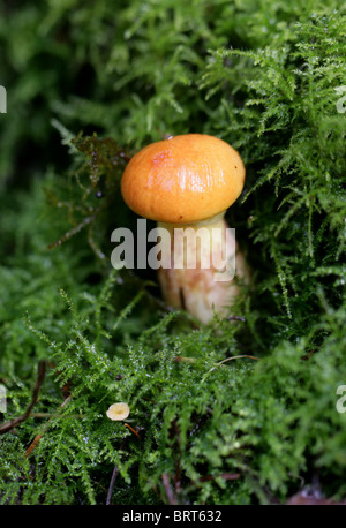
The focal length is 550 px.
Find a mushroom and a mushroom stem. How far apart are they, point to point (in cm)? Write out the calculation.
Mushroom: at (190, 208), depth ≈ 12.8 cm
Mushroom stem: at (201, 266), depth ≈ 15.2 cm
Gap across the image ≈ 1.4 cm
Depth gap = 15.2 - 12.8 = 2.4 cm
Straight-line distance = √(gap across the image² + depth gap²) = √(1.4² + 2.4²) = 2.8 cm
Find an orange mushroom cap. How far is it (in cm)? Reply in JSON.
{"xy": [183, 179], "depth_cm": 12.7}
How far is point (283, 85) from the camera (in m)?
0.137
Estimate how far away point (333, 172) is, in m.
0.132
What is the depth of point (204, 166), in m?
0.128
